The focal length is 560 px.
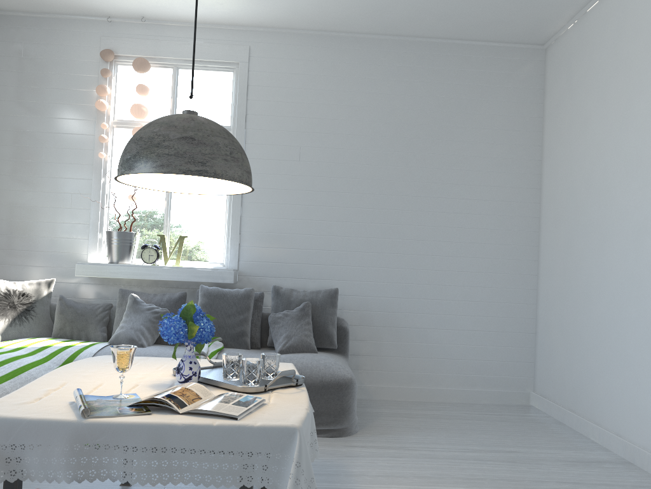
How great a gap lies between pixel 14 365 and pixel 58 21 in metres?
3.65

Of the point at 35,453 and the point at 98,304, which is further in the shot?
the point at 98,304

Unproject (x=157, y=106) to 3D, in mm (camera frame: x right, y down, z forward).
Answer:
(-1710, -1510, 5731)

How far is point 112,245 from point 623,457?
15.2 ft

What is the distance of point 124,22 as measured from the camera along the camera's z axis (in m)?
5.67

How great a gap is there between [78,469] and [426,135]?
15.6ft

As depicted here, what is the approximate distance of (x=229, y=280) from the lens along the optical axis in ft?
17.5

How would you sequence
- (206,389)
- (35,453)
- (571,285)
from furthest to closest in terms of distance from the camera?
(571,285), (206,389), (35,453)

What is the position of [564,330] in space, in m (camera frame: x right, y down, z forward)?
(2.17, 0.68, 5.13)

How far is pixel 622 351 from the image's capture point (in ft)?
13.8

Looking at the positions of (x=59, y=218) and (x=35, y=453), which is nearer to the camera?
(x=35, y=453)

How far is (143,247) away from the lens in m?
5.43

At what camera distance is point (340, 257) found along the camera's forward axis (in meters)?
5.69

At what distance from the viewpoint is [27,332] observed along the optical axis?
488 cm

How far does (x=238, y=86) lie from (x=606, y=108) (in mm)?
3385

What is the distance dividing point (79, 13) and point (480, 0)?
12.6ft

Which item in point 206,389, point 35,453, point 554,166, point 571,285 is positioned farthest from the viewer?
point 554,166

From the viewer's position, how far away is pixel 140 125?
5.69 meters

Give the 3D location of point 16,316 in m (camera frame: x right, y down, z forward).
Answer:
(-2.68, 0.54, 4.88)

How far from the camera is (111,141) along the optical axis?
18.6 ft

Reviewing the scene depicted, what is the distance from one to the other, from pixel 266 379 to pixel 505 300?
3.77 metres

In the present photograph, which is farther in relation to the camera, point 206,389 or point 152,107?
point 152,107

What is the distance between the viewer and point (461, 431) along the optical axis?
15.0 ft
